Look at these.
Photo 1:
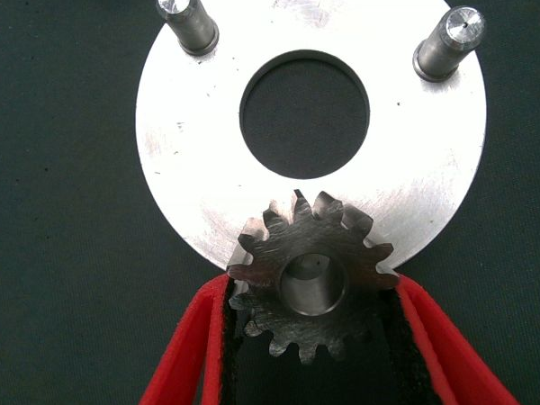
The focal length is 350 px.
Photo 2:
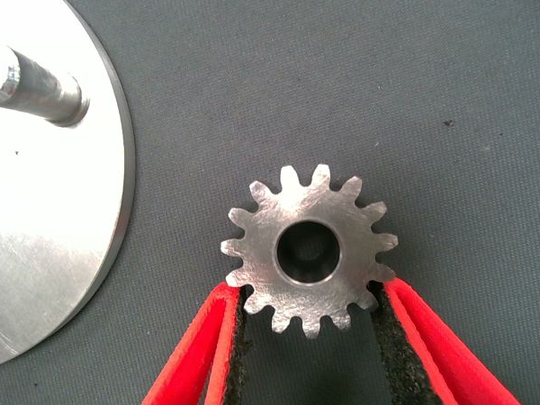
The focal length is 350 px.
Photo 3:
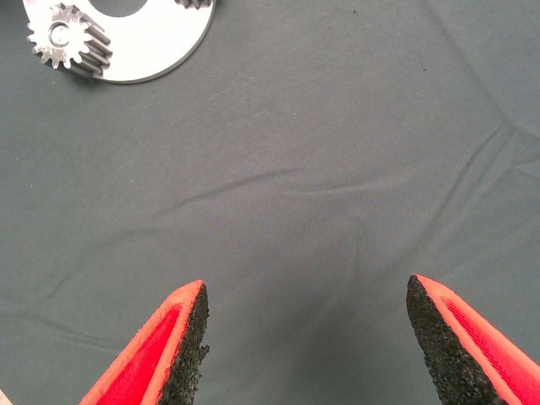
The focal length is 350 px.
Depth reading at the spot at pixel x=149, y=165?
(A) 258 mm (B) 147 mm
(A)
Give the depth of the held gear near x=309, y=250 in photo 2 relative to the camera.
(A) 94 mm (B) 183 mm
(A)
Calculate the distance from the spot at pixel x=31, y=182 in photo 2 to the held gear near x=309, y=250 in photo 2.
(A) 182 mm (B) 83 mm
(B)
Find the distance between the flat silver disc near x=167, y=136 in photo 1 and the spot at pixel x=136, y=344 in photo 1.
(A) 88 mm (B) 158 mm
(A)
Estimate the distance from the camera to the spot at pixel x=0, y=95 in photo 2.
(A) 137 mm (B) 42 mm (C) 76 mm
(C)
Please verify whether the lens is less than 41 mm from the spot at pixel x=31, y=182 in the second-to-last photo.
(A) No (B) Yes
(A)
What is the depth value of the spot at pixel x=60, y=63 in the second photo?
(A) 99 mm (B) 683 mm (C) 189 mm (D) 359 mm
(A)
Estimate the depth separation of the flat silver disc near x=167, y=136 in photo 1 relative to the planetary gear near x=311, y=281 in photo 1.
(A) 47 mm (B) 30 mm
(A)
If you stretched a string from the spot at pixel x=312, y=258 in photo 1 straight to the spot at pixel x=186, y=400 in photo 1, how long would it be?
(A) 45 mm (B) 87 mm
(A)
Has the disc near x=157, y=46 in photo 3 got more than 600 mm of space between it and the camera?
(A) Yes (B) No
(B)
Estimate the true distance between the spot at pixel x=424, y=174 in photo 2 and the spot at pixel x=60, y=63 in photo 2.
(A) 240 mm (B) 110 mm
(B)
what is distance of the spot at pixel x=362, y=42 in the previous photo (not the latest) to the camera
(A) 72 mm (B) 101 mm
(B)
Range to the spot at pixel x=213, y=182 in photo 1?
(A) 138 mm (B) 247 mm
(A)
